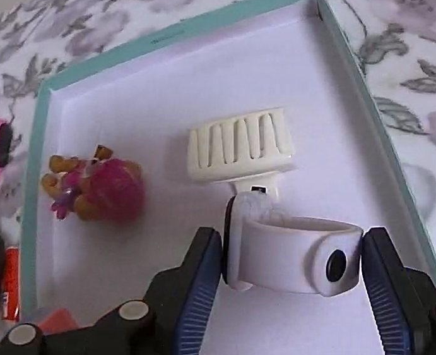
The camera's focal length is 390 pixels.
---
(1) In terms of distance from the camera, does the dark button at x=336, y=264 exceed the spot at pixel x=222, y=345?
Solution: No
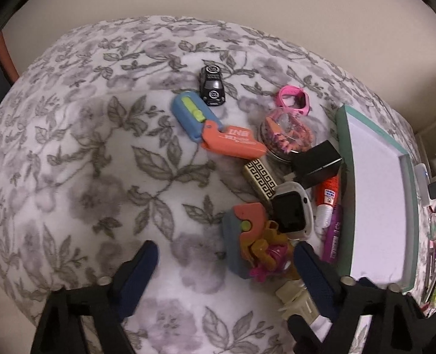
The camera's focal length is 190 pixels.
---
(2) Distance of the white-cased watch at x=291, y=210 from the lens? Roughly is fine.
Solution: Approx. 16 cm
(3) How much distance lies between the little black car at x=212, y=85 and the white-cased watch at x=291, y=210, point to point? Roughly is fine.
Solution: Approx. 18 cm
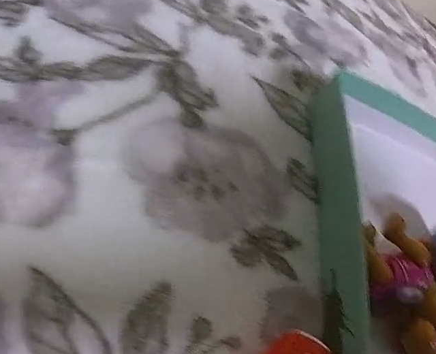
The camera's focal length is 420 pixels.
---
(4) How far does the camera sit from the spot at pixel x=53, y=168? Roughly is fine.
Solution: Approx. 15 cm
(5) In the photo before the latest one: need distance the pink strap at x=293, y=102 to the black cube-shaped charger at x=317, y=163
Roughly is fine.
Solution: Approx. 14 cm
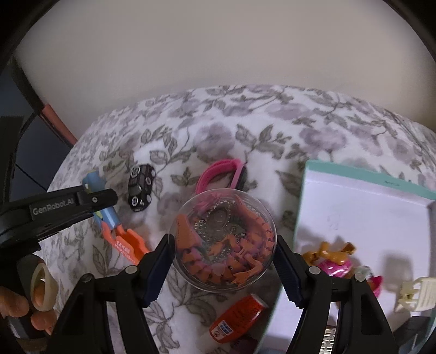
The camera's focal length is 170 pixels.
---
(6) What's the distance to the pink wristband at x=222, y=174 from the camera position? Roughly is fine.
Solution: Approx. 21 cm
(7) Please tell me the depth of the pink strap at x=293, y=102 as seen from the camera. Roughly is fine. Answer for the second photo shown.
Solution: Approx. 26 cm
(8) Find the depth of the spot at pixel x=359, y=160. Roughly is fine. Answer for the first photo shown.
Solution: Approx. 21 cm
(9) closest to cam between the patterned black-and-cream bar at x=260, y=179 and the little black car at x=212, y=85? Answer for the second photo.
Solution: The patterned black-and-cream bar
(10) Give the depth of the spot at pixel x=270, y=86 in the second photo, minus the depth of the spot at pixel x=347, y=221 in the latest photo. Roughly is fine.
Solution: 13 cm
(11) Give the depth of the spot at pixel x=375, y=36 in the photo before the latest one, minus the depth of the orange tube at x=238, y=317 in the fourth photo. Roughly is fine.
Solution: 21 cm
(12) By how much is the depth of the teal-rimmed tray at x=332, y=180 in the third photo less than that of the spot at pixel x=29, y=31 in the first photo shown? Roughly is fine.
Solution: 22 cm
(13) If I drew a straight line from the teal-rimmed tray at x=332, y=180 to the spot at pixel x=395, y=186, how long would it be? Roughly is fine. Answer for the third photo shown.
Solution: Approx. 6 cm
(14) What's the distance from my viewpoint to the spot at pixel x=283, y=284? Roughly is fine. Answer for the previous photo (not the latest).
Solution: Approx. 17 cm
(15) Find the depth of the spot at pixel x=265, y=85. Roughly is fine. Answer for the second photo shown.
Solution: Approx. 26 cm
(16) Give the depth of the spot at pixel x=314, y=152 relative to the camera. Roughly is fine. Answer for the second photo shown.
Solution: Approx. 18 cm
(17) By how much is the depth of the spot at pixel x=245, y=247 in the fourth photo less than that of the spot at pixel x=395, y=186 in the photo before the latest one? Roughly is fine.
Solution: 13 cm
